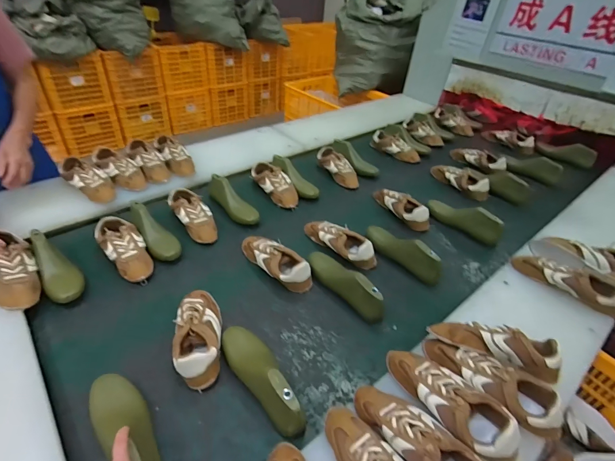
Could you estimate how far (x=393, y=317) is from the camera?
82.0 centimetres

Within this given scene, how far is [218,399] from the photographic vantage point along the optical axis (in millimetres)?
639

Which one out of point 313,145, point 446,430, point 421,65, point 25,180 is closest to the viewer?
point 446,430

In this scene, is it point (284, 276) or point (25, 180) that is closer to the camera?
point (284, 276)

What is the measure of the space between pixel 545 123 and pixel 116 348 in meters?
2.153

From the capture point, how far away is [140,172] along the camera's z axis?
1.109m

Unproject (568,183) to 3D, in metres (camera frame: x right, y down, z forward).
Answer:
(0.954, -0.174, 1.282)

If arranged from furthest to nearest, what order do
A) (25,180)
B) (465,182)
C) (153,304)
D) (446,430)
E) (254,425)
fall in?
(465,182), (25,180), (153,304), (254,425), (446,430)

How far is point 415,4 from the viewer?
2118 millimetres

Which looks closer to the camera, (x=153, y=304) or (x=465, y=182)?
(x=153, y=304)

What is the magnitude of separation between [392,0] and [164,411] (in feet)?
8.587

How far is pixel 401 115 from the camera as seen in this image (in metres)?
1.761

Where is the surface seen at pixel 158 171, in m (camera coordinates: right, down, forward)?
(-0.491, -0.196, 1.126)

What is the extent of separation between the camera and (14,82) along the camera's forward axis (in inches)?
39.15

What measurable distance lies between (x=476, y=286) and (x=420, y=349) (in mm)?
297

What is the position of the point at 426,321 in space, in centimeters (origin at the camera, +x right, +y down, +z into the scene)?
(27.4, 21.0, 80.6)

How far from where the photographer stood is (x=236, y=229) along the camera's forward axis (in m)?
1.023

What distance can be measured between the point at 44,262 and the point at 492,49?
2009 mm

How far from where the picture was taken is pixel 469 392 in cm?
56.8

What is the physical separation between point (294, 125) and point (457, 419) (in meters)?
1.347

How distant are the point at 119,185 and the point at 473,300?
1.068m

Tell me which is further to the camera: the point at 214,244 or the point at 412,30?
the point at 412,30

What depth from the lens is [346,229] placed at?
962 millimetres
